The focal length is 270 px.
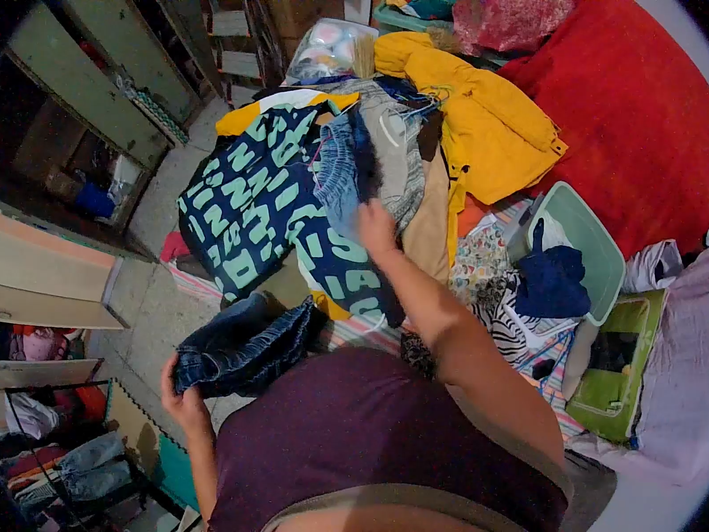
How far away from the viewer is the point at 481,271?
77.1 centimetres

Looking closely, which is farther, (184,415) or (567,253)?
(567,253)

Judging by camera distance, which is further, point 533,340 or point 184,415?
point 533,340

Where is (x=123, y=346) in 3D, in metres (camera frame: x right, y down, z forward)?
(-1.585, 0.549, 1.297)

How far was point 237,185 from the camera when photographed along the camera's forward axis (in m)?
0.759

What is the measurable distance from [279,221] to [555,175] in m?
0.831

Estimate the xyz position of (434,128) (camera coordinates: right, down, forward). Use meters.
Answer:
(0.204, -0.353, 0.618)

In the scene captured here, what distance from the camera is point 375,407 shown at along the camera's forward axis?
0.942 feet

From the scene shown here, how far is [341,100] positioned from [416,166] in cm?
30.5

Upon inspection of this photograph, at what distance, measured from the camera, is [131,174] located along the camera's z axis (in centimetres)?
139.6

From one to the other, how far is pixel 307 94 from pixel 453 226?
605mm

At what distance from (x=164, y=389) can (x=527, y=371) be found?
1.009 metres

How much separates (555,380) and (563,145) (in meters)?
0.832

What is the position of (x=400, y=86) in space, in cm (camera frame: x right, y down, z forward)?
(13.2, -52.2, 66.2)

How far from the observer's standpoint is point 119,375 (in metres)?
1.216

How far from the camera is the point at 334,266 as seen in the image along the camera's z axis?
2.141ft

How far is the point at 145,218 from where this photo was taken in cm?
162.8

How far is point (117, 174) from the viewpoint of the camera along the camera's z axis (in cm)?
125.3

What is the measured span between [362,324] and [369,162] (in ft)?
1.514

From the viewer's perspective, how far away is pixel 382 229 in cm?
49.8
